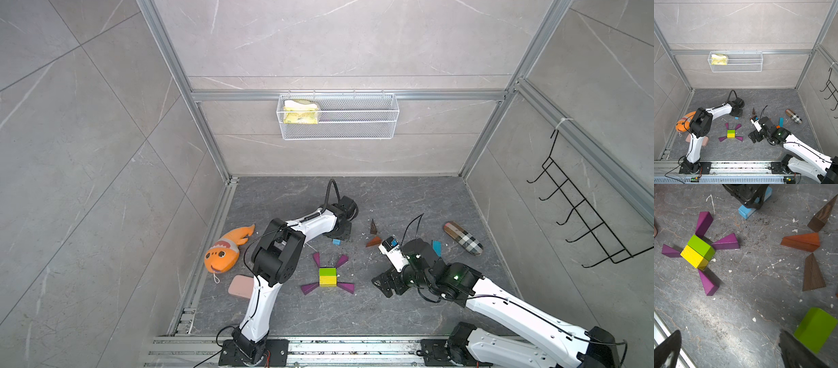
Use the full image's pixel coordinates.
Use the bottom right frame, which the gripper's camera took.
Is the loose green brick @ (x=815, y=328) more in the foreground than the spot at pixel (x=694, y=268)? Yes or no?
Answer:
Yes
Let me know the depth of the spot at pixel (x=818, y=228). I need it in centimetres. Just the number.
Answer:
23
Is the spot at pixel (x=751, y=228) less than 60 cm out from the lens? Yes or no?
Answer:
Yes
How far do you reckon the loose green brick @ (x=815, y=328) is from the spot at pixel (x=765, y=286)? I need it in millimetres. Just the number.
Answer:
103
